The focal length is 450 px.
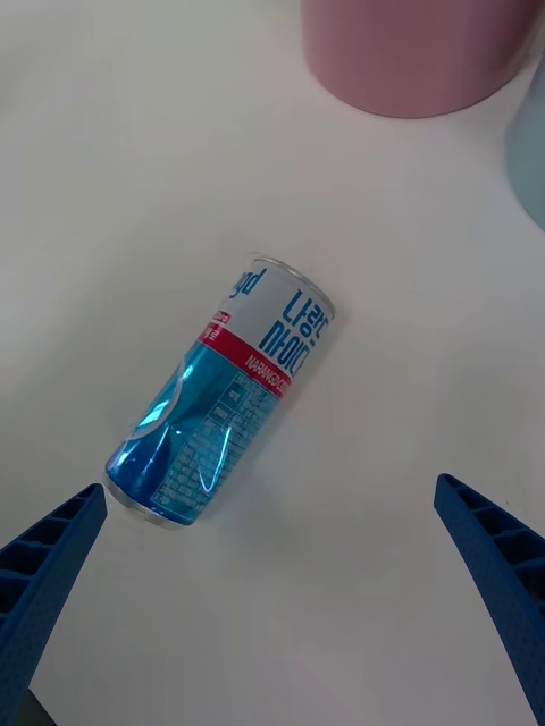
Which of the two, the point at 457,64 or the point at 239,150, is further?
the point at 239,150

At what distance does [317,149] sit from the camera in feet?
0.933

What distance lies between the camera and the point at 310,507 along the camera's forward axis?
23.3cm

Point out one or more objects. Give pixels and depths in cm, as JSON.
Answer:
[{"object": "can", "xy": [221, 388], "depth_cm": 20.3}]

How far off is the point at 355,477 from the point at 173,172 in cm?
22.4

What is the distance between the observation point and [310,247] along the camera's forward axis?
0.880 ft

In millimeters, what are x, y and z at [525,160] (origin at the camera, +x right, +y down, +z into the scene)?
(141, -113, 242)

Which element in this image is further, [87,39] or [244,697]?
[87,39]

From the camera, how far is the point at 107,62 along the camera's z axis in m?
0.327

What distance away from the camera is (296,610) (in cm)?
22.2

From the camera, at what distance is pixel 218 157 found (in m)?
0.293

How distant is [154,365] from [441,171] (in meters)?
0.208

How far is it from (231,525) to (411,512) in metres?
0.094

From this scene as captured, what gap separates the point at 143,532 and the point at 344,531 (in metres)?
0.108

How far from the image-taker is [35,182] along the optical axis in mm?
309

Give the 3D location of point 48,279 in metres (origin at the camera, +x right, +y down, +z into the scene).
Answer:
(-0.143, -0.057, 0.289)

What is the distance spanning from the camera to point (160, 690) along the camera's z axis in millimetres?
222

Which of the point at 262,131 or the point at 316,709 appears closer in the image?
the point at 316,709
